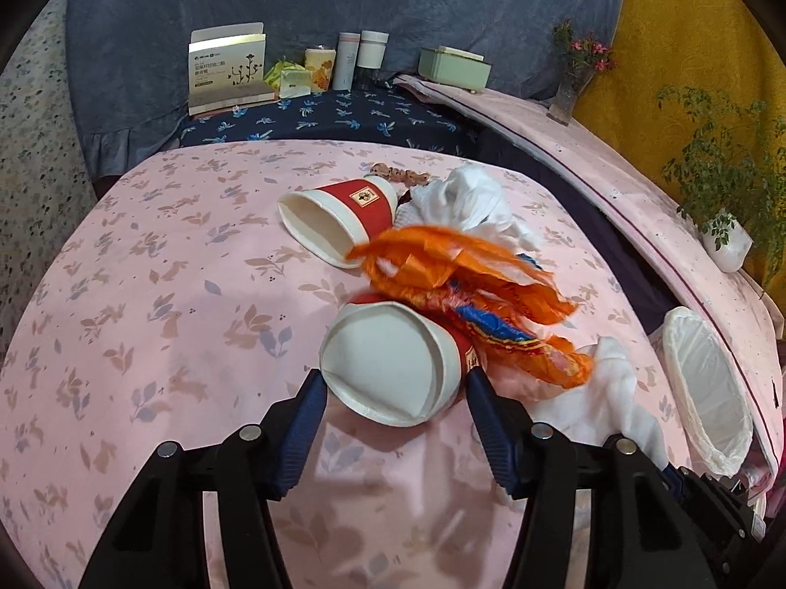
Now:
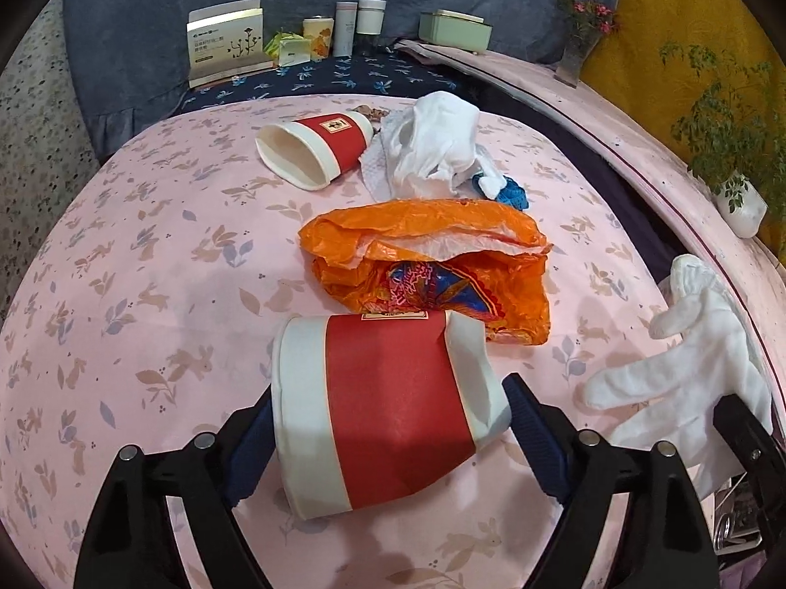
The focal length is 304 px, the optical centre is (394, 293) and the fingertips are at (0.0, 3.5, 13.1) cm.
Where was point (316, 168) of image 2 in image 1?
[348, 247]
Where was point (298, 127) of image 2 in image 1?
[326, 198]
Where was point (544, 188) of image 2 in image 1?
[553, 256]
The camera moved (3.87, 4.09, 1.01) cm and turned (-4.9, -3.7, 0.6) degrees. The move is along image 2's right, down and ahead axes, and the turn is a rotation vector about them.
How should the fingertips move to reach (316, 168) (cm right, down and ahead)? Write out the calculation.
Match in image 1: (348, 247)
Lens distortion: too large to triangulate
Depth ≈ 20.7 cm
Right of the camera ≈ -5.8 cm
Down from the camera ≈ -9.4 cm
Offset = (right, down, depth) - fingertips = (-5.8, -9.4, 20.7) - (0.0, 3.5, 13.1) = (-5.8, -12.9, 7.6) cm
If I closed now, would that point be between the fingertips? no
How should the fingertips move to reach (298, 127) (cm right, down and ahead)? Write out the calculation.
Match in image 1: (326, 198)
Lens distortion: too large to triangulate
Depth ≈ 19.8 cm
Right of the camera ≈ -7.3 cm
Down from the camera ≈ -12.7 cm
Offset = (right, down, depth) - fingertips = (-7.3, -12.7, 19.8) - (0.0, 3.5, 13.1) = (-7.3, -16.2, 6.7) cm
If I closed now, would that point be between the fingertips? no
